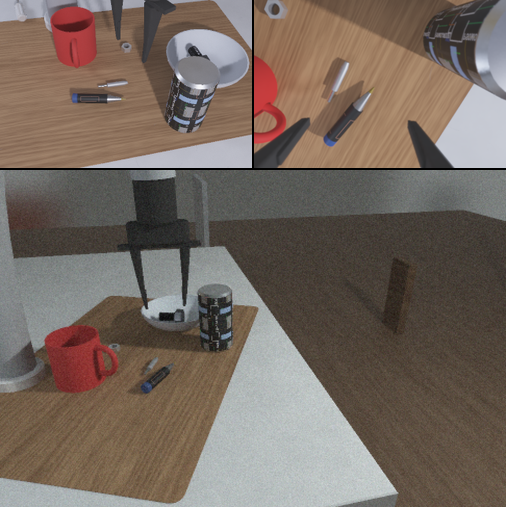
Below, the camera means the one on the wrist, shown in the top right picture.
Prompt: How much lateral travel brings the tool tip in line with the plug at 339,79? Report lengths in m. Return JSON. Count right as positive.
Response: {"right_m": -0.034}

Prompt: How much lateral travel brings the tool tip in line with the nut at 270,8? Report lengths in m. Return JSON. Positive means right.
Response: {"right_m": -0.109}

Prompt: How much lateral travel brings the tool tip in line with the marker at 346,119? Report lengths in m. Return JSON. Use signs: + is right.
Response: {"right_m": -0.025}

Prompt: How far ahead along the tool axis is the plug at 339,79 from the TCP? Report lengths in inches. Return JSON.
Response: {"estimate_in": 4.2}

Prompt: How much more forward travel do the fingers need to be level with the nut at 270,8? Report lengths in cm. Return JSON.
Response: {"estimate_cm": 11.0}

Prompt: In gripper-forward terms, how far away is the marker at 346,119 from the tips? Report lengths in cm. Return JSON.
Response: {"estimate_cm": 9.8}

